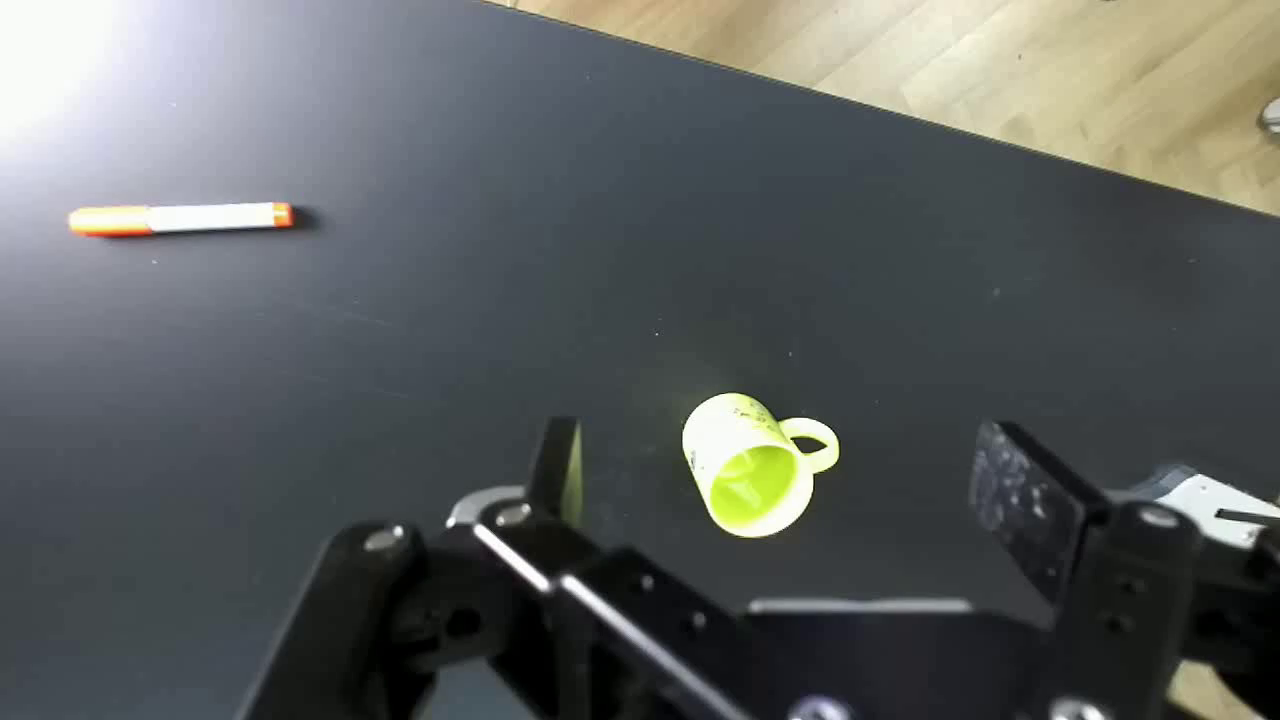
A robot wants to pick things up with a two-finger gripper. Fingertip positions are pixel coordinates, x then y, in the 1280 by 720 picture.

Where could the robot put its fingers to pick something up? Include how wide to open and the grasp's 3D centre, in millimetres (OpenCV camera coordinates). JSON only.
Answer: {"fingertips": [[180, 190], [193, 245]], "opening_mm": 39, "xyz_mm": [-322, -103, 519]}

